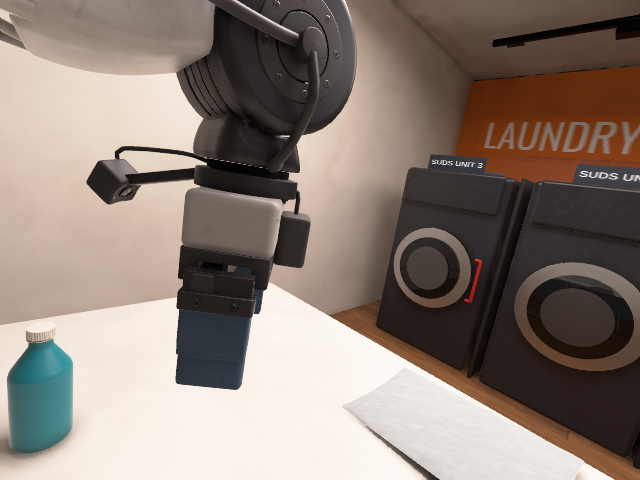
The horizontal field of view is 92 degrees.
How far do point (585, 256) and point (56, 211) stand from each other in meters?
3.007

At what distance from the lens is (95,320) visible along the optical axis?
106.4 centimetres

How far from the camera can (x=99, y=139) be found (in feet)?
5.042

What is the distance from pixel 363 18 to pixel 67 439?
307.7 centimetres

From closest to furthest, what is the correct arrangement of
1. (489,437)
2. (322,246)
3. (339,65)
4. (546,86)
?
(339,65)
(489,437)
(322,246)
(546,86)

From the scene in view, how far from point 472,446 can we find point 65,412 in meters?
0.886

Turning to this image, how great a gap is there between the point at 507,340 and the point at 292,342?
6.334ft

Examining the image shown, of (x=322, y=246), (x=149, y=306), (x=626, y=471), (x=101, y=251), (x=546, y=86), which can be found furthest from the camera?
(x=546, y=86)

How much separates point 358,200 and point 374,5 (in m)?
1.657

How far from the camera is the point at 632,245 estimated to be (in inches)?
71.90

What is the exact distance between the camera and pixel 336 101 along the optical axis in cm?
19.1

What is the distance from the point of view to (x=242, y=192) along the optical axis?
7.31 inches

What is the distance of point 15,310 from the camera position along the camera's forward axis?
147.4cm

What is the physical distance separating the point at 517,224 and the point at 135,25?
2.683 metres

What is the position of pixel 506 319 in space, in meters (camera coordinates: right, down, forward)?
(1.382, 0.589, 2.297)

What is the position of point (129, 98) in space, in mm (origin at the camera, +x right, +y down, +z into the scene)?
(-972, -722, 1581)

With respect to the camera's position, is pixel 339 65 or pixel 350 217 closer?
pixel 339 65

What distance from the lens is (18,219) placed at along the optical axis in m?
1.403

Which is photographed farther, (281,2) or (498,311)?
(498,311)

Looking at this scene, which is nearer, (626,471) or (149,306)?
(149,306)

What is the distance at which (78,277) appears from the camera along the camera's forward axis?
161.8 cm

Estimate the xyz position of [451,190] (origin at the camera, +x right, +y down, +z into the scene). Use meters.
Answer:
(1.065, -0.401, 2.510)

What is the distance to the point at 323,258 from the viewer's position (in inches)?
116.36
